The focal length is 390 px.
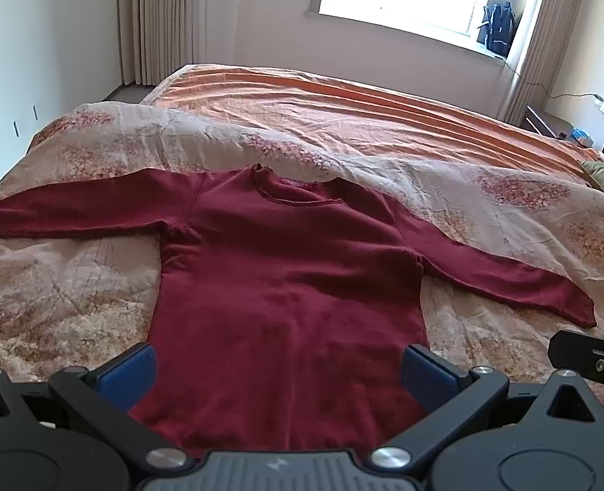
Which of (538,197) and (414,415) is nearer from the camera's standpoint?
(414,415)

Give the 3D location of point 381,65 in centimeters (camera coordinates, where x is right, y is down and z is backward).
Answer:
(58.4, -129.0, -250.3)

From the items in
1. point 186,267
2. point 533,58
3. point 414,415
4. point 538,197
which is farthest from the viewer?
point 533,58

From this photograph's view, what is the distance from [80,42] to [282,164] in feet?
6.384

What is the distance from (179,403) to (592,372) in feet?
1.401

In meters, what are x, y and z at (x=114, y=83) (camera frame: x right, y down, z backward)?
(-1.338, -1.183, -2.345)

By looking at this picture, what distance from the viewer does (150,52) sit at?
2.285m

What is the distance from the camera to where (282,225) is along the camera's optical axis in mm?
626

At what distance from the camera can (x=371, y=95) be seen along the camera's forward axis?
4.631 feet

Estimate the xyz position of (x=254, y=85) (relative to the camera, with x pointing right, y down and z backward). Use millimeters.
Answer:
(-170, -589, -1319)

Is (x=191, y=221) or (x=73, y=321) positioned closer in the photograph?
(x=73, y=321)

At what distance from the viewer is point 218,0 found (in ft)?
6.911

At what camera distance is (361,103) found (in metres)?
1.351

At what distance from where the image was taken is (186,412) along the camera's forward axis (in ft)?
1.359

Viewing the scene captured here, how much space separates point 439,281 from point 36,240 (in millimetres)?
676

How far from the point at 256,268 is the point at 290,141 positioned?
0.328m

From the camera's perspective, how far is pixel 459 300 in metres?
0.597

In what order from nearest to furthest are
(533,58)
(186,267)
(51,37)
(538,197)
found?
(186,267), (538,197), (51,37), (533,58)

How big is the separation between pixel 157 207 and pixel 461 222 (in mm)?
599

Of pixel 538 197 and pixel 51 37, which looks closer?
pixel 538 197

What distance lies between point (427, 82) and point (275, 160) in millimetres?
2335

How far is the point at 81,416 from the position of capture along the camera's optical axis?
0.066 meters

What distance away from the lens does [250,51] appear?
2.435 meters
